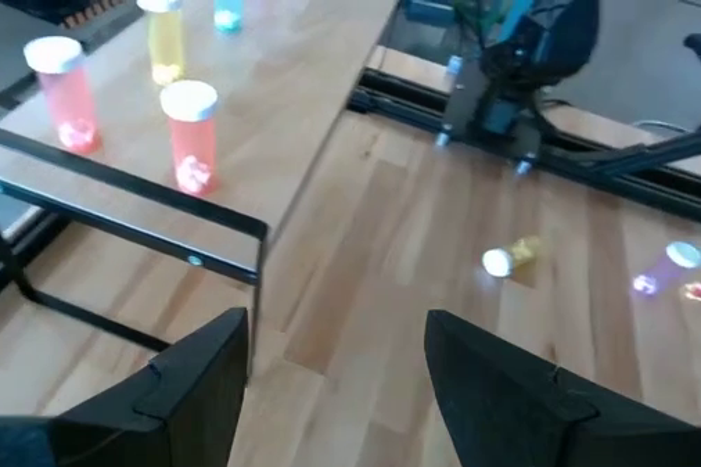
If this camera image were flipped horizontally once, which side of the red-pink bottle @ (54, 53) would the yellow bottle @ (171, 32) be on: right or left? left
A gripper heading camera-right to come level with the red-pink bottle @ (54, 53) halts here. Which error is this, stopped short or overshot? overshot
